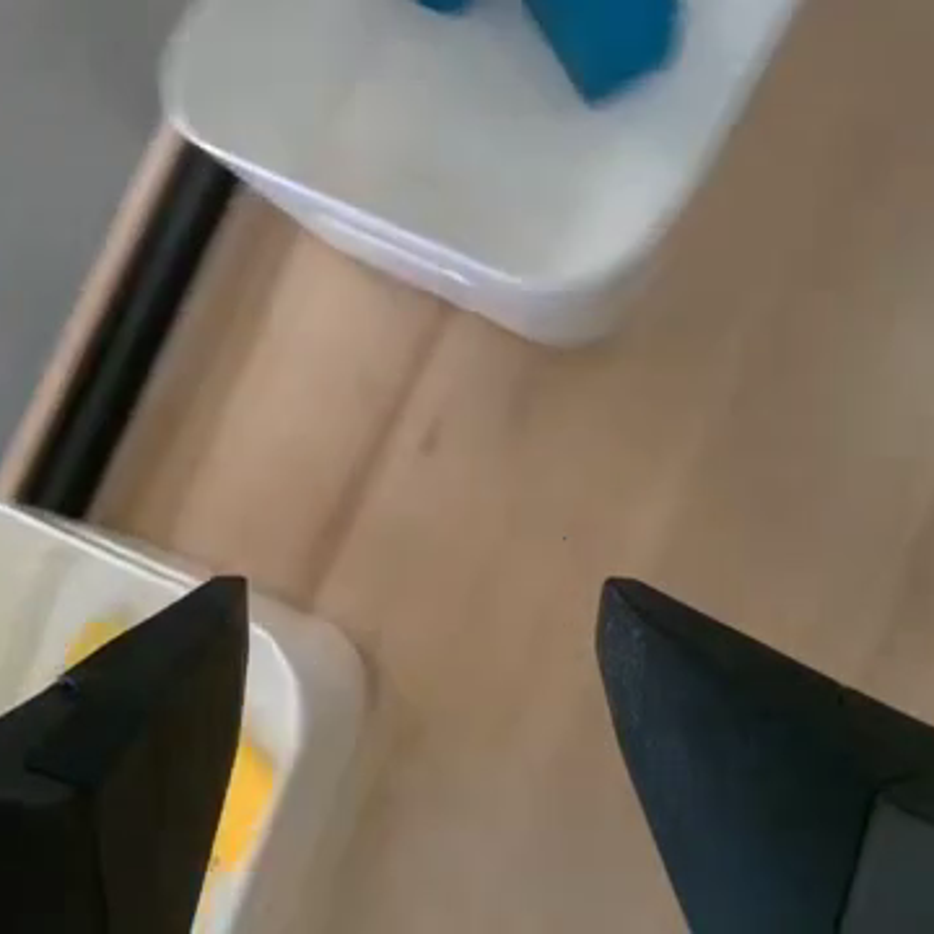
Question: Need to align with the white bin at <393, 115>: what's my horizontal and vertical correction? Use cm.
Answer: The offset is 0.0 centimeters to the left and 7.3 centimeters up.

Question: Question for the scene: gripper goes 50 centimeters ahead in its facing direction — is the white bin at <393, 115> still beyond it? Return a boolean.
Answer: False

